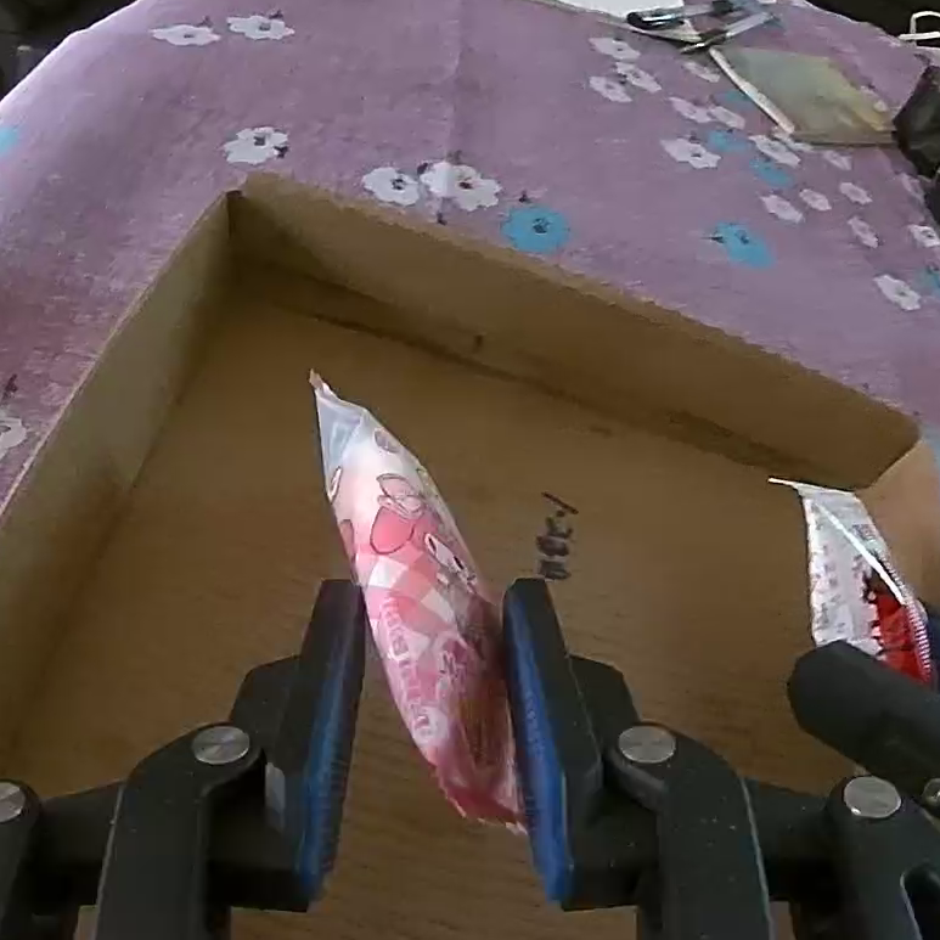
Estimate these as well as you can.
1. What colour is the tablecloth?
The tablecloth is purple, with white and blue flowers on it.
2. Does the pink cartoon snack packet at column 407, row 572 surpass 2.9 centimeters in width?
no
3. Which is nearer in depth, the shallow cardboard box at column 566, row 292 or the pink cartoon snack packet at column 407, row 572?
pink cartoon snack packet
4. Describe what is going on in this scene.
A black gripper with blue inner pads is positioned around a cartoon-printed packet inside a shallow brown box. Another packet, white and red, lies at the right side of the box. The box rests on a flowered cloth, with a few other items near the top right.
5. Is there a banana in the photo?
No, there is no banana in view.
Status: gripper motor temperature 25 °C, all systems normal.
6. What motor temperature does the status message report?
The status message reports a gripper motor temperature of 25 °C.
